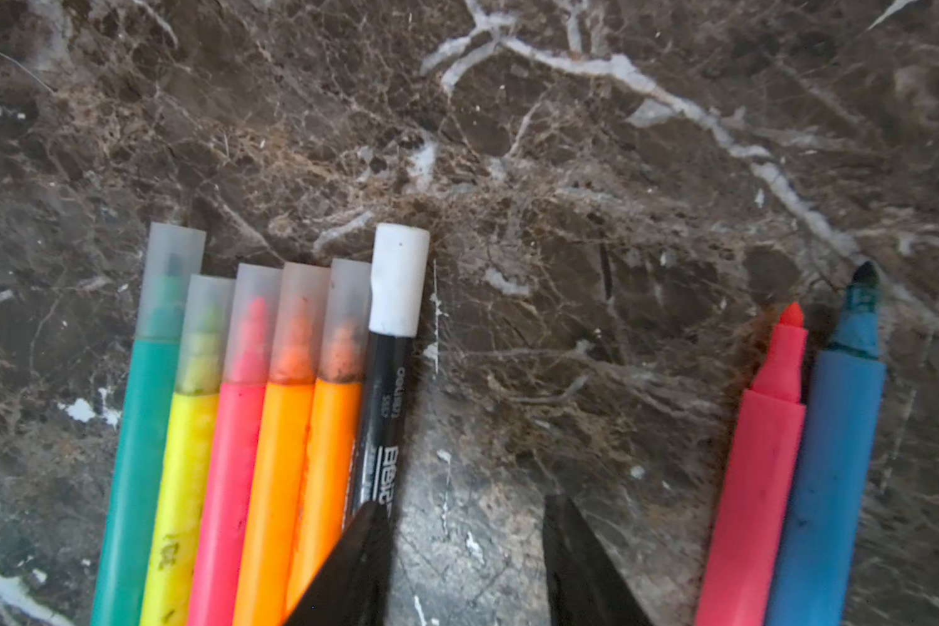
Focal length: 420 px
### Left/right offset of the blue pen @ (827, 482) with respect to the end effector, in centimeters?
9.9 centimeters right

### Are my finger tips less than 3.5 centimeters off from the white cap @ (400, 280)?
nope

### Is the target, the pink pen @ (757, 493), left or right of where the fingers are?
right

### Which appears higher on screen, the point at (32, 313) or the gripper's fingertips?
the point at (32, 313)

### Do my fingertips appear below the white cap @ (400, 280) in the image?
yep

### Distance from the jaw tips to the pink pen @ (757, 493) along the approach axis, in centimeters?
1.8 centimeters

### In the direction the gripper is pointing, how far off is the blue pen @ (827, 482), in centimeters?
1.9 centimeters

